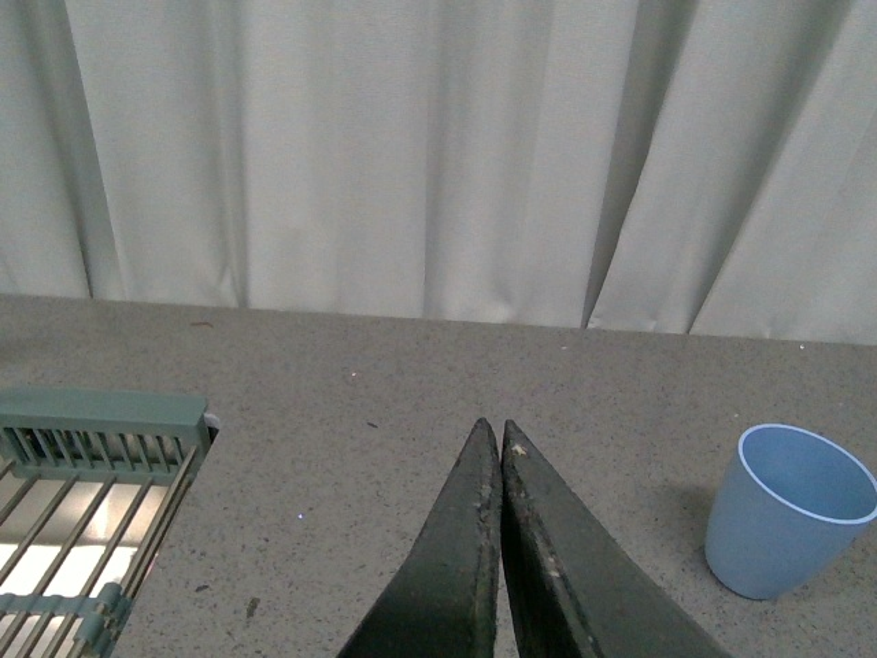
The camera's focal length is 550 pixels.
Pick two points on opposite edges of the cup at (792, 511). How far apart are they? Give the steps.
Real size: about 11.6 cm
Edges: (757, 597), (824, 438)
Size in pixels = sqrt((824 - 757)^2 + (597 - 438)^2) = 173 px
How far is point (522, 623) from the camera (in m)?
0.076
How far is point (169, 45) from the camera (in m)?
0.491
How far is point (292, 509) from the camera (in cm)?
41.2
